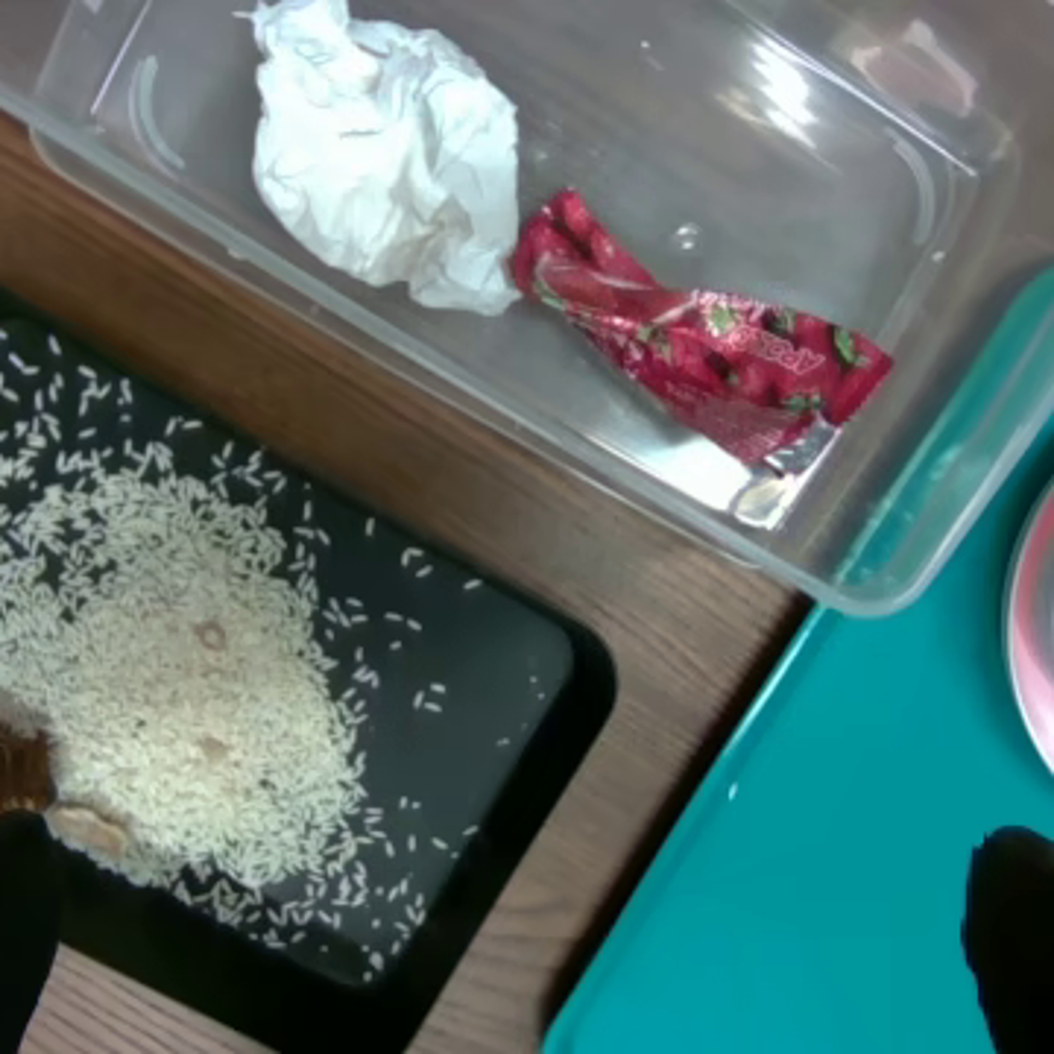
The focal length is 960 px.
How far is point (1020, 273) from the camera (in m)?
0.35
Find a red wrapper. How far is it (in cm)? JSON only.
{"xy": [753, 367], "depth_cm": 30.8}
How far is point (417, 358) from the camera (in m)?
0.34
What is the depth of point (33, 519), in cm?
34.5
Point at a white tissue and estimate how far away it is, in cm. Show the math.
Position in the image: (387, 118)
Opposite edges: (256, 156), (513, 156)
Size in pixels = 513 - 256 = 257 px
True size: about 8.3 cm
Distance = focal length * true size / size in pixels = 960 * 8.3 / 257 = 31.0 cm
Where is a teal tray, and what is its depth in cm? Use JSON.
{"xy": [780, 950], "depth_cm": 37.9}
